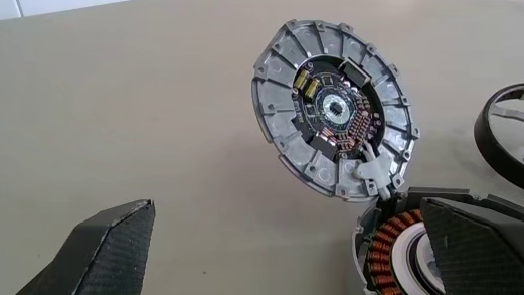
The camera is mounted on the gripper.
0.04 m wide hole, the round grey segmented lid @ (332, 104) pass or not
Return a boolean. False
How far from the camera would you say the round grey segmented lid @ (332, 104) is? 0.16 m.
